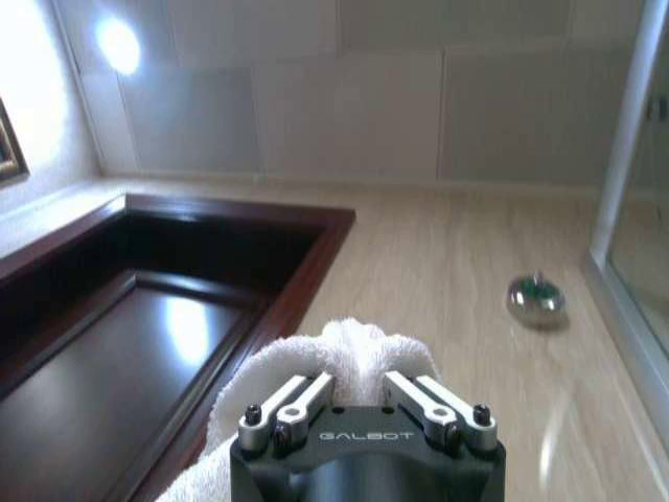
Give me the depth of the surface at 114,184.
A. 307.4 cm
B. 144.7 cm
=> B.
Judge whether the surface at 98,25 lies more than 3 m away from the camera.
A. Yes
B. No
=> B.
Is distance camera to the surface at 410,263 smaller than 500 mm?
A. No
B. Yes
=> A.
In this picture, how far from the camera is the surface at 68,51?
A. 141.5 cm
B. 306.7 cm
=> A.
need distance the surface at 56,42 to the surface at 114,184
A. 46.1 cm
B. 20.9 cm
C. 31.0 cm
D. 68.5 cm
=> A.
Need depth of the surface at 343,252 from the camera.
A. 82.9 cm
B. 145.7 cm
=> A.
